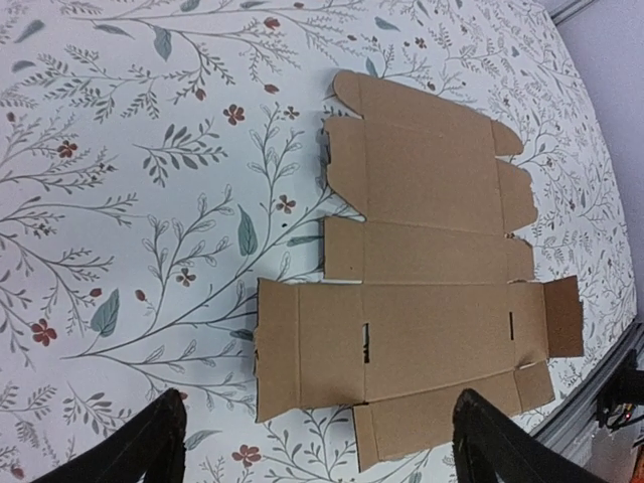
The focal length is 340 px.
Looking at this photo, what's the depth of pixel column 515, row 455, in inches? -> 2.2 in
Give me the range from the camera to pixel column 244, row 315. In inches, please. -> 8.8 in
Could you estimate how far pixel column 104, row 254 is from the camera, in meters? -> 0.195 m
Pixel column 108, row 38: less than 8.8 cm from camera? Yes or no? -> no
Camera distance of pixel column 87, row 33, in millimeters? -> 205 mm
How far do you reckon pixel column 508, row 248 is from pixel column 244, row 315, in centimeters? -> 27.6 cm
